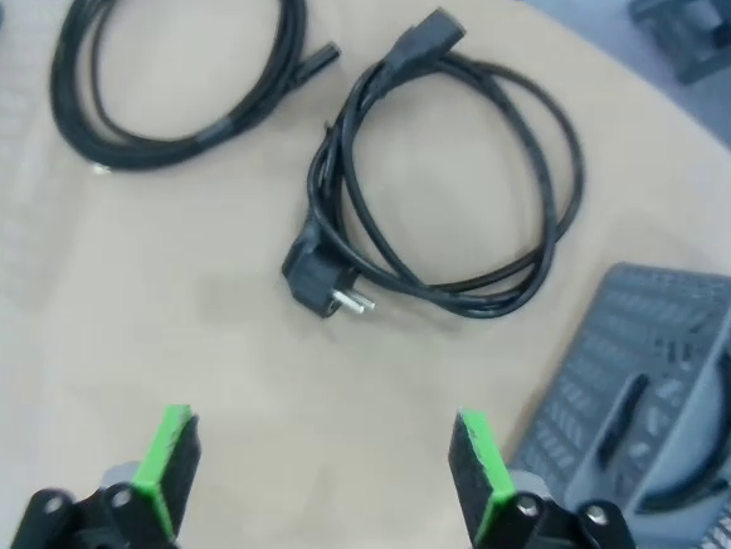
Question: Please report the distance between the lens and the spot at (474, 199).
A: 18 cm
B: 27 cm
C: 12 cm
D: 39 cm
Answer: B

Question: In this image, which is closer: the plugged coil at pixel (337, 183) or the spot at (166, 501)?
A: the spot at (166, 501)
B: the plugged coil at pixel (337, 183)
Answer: A

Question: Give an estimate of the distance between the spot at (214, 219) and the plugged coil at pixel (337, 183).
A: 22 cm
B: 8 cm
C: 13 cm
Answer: B

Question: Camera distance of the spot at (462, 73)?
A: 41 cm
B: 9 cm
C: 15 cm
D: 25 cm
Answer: D

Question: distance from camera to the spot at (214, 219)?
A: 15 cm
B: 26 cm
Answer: B

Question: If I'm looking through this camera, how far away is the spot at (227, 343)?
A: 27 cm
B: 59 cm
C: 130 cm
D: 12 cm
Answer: A

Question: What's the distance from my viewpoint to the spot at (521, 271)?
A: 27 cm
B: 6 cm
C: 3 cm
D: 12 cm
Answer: A

